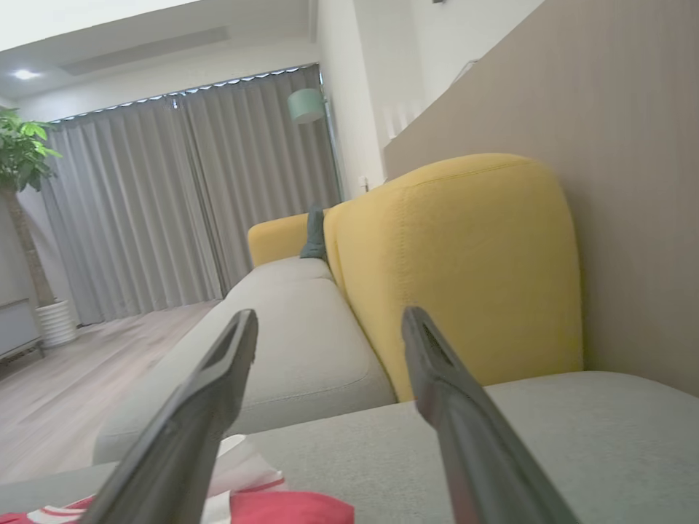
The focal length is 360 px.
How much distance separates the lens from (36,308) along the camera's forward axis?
2.832m

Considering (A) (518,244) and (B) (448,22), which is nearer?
(A) (518,244)

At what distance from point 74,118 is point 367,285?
4.101m

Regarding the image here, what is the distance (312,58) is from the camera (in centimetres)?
366.3

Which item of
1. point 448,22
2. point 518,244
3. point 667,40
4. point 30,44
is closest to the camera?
point 667,40

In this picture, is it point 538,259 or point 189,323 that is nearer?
point 538,259

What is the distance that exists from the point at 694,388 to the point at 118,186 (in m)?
4.262

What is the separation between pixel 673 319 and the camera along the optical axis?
1.554 feet

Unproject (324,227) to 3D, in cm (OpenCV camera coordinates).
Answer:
(-16.8, -22.5, 237.1)

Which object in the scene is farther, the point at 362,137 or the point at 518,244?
the point at 362,137

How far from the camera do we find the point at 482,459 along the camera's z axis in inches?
2.47

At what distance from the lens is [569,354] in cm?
59.3

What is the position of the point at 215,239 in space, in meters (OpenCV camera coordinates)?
(-1.406, -0.242, 3.711)

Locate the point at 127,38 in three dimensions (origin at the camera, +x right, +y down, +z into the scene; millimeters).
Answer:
(-1886, -1904, 3004)

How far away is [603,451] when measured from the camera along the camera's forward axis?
1.045 ft

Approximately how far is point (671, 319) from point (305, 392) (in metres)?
0.539

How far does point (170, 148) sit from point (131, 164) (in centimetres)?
42.4

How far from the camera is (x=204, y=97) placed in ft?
11.773

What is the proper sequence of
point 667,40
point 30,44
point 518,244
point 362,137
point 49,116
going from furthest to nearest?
point 49,116 → point 30,44 → point 362,137 → point 518,244 → point 667,40

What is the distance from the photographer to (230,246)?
12.266 ft

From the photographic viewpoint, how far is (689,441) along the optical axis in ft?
1.040

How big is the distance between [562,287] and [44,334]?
365.3 cm

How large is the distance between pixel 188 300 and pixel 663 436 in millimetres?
3951
